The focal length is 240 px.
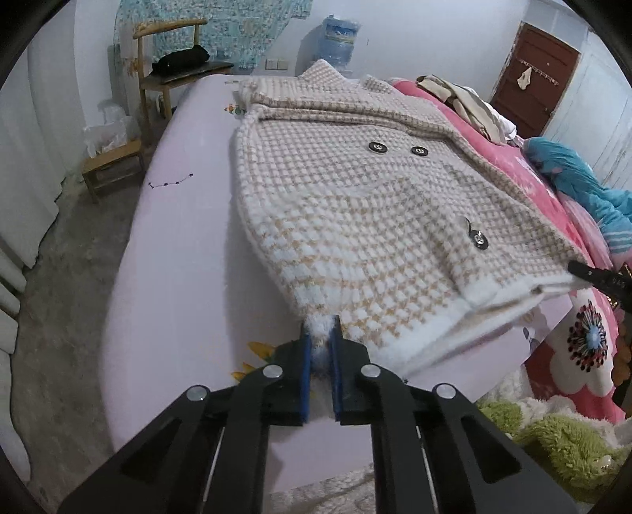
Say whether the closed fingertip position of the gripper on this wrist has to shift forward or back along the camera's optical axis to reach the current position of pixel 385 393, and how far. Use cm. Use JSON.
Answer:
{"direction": "back", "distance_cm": 6.2}

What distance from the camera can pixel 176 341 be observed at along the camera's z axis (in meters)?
0.139

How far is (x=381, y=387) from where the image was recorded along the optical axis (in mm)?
71

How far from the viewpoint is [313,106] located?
319 millimetres

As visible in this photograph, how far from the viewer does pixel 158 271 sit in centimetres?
16.3

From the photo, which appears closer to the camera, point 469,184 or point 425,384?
point 425,384

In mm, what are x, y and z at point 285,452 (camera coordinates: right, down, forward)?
(-19, 117, 119)

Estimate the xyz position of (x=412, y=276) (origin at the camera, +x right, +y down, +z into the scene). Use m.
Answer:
(0.075, 0.008, 0.177)

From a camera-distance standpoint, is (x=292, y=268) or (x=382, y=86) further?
(x=382, y=86)

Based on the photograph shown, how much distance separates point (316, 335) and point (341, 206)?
132 mm

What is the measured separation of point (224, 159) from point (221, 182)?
1.70 inches

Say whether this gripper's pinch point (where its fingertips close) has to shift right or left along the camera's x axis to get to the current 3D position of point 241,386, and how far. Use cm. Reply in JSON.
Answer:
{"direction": "left", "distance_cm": 2.4}

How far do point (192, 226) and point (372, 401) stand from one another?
0.191m

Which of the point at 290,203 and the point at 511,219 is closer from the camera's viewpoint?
the point at 290,203

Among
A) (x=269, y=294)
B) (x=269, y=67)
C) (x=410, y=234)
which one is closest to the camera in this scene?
(x=269, y=294)

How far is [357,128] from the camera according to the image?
32.9 centimetres

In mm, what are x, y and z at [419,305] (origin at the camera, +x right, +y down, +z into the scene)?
(73, 28, 160)

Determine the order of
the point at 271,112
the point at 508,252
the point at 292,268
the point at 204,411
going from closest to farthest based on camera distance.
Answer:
the point at 204,411, the point at 292,268, the point at 508,252, the point at 271,112

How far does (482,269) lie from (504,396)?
4.94 inches

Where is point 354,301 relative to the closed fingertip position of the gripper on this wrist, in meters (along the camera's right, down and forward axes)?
(0.024, -0.013, 0.018)

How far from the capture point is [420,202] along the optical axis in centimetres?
22.0

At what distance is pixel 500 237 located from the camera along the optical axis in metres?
0.253

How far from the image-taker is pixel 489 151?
0.412 metres

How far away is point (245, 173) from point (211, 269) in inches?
4.27

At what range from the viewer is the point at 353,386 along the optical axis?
0.077m

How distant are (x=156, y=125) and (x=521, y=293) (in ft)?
5.901

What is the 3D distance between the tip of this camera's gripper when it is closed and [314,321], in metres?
0.014
